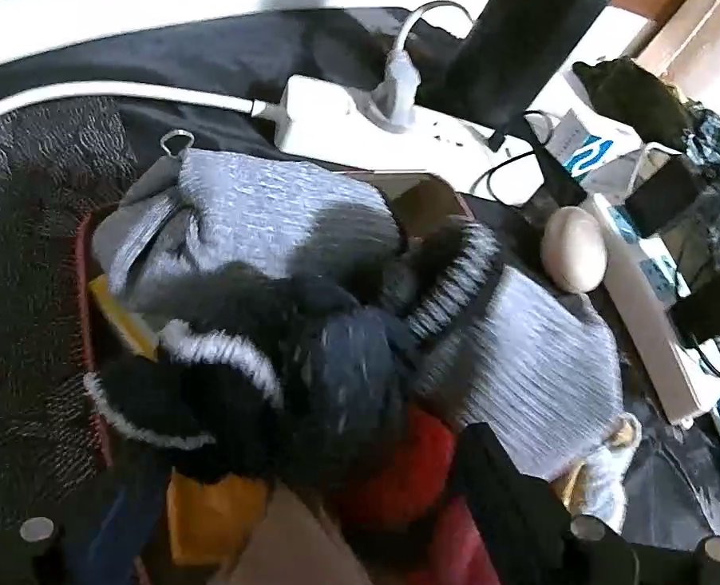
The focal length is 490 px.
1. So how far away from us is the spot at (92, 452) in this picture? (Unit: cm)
Approx. 17.1 cm
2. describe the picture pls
A blurry wrist-cam view of a red-rimmed container piled with grey, black, red and orange soft items, with white power strips and cables on a dark surface behind it.
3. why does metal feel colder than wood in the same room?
Metal conducts heat away from your skin faster than wood does.
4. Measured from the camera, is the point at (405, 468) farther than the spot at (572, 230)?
No
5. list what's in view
Grey ribbed fabric items, dark fabric with white trim, red and orange items, a tray or bin, white power strips with a plug and cables, and a pale egg-shaped object.
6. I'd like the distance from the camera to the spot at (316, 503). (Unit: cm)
Approx. 12.4 cm
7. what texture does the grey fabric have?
It has a ribbed, knit-like texture with fine parallel lines.
